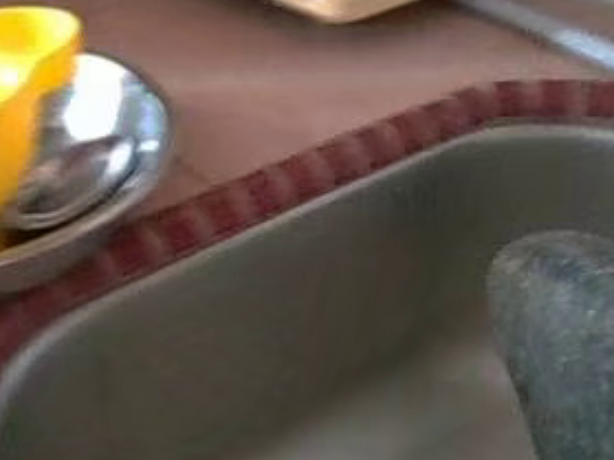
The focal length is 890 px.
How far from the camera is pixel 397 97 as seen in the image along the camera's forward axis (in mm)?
394

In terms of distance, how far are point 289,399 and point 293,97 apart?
0.133 m

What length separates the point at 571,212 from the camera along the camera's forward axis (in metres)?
0.407

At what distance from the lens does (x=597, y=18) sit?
46.2cm

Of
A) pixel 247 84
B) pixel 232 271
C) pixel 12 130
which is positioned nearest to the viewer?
pixel 12 130

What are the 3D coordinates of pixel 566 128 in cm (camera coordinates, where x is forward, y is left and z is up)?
(39.3, -10.8, 4.3)

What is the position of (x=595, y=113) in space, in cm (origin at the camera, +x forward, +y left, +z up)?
(39.7, -12.1, 5.0)

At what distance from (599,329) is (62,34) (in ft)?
0.821

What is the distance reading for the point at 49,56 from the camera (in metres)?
0.282

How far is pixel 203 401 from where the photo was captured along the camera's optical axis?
352 millimetres

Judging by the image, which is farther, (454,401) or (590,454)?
(454,401)

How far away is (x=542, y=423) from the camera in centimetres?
9.3

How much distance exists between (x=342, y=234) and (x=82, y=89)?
0.394ft

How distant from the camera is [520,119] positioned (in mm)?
395

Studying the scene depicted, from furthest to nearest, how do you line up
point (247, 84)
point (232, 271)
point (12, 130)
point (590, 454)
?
point (247, 84)
point (232, 271)
point (12, 130)
point (590, 454)

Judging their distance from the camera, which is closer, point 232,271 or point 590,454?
point 590,454

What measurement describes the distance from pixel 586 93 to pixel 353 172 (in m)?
0.119

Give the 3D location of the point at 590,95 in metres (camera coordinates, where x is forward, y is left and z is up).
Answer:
(0.403, -0.121, 0.059)

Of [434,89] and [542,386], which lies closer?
[542,386]

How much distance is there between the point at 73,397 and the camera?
295mm

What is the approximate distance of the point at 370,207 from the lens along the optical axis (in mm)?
369

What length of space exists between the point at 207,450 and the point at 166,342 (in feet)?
0.236

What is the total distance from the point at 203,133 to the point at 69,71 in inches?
3.14
